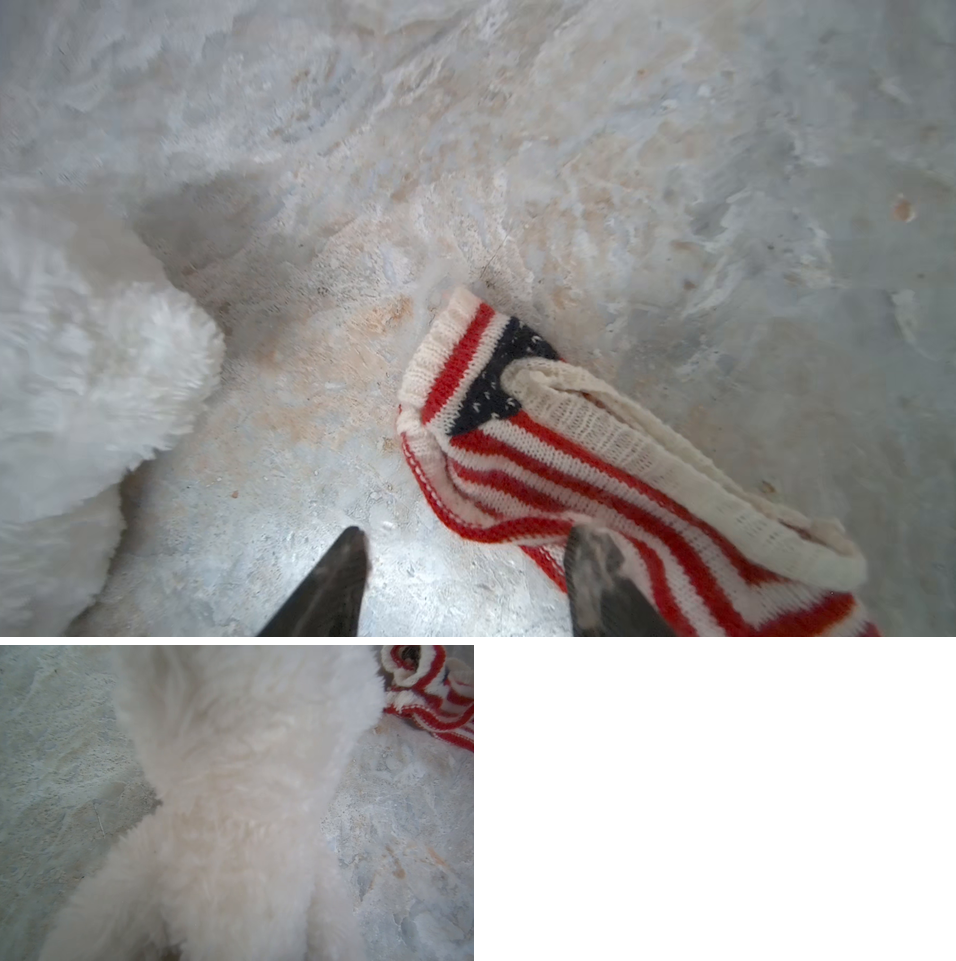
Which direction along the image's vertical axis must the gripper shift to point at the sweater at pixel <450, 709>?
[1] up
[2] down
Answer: 1
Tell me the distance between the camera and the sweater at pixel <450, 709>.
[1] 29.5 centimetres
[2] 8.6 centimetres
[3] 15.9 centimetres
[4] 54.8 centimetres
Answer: 3
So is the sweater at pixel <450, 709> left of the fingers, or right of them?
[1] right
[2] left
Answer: 1
